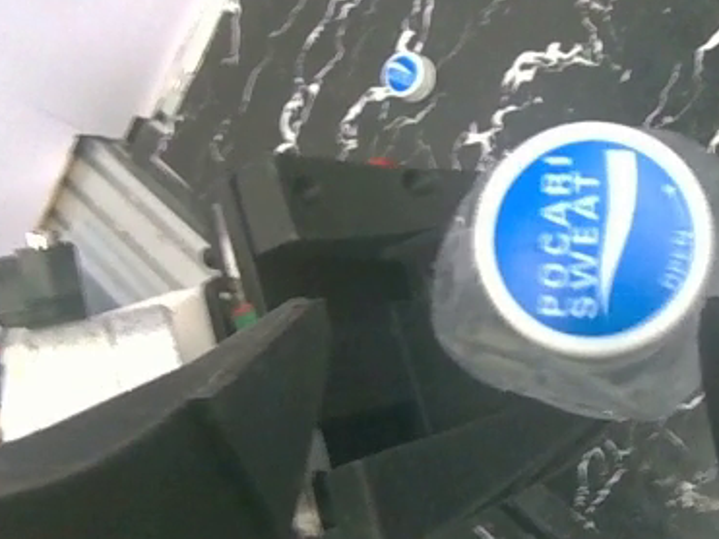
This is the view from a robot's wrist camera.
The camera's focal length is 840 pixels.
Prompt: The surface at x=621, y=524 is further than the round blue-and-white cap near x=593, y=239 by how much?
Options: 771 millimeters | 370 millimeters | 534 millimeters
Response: 370 millimeters

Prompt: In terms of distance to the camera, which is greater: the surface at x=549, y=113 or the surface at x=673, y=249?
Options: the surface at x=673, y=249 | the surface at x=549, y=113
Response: the surface at x=549, y=113

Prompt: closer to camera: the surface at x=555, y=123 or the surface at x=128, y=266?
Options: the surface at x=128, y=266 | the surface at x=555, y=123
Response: the surface at x=555, y=123

